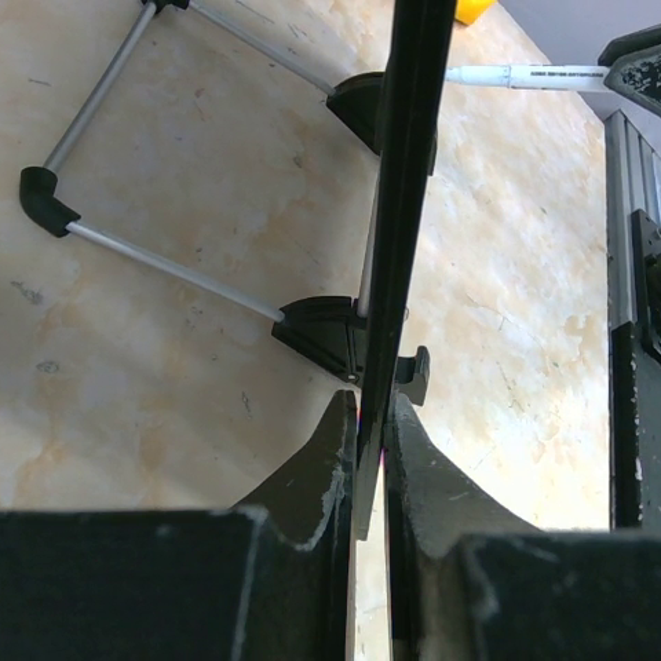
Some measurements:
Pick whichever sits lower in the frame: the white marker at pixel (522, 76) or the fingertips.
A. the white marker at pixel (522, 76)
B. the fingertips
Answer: B.
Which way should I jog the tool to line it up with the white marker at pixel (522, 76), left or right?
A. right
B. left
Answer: A.
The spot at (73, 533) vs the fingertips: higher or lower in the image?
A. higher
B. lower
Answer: B.
